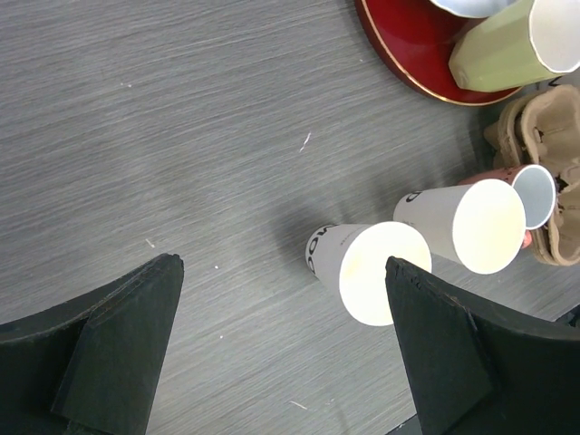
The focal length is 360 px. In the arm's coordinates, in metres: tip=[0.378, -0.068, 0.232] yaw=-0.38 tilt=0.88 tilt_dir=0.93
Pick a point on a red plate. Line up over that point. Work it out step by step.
Red plate: pixel (413, 35)
Where the gripper would land: (218, 229)
Gap right in the image ≈ 0.221 m
Gap up in the image ≈ 0.220 m
Image right, in the arm's axes = (cos(yaw), sin(yaw)) = (cos(-0.38), sin(-0.38)) = (0.929, -0.371)
Image up, in the arm's axes = (-sin(yaw), cos(yaw)) = (0.371, 0.929)
Move = gap right * image right + gap up * image up = 0.221 * (0.929, -0.371) + 0.220 * (0.371, 0.929) = (0.287, 0.122) m
New position = tip + move = (0.378, -0.068) + (0.287, 0.122) = (0.665, 0.054) m
Length of the move = sqrt(0.287^2 + 0.122^2) = 0.312 m
Lined up already (within 0.02 m)? 0.312 >= 0.02, so no
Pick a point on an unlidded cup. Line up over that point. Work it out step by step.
Unlidded cup: pixel (347, 256)
Where the gripper would land: (218, 229)
Gap right in the image ≈ 0.087 m
Gap up in the image ≈ -0.016 m
Image right, in the arm's axes = (cos(yaw), sin(yaw)) = (cos(-0.38), sin(-0.38)) = (0.929, -0.371)
Image up, in the arm's axes = (-sin(yaw), cos(yaw)) = (0.371, 0.929)
Move = gap right * image right + gap up * image up = 0.087 * (0.929, -0.371) + (-0.016) * (0.371, 0.929) = (0.075, -0.047) m
New position = tip + move = (0.378, -0.068) + (0.075, -0.047) = (0.453, -0.115) m
Length of the move = sqrt(0.075^2 + (-0.047)^2) = 0.089 m
Lined up already (within 0.02 m)? 0.089 >= 0.02, so no
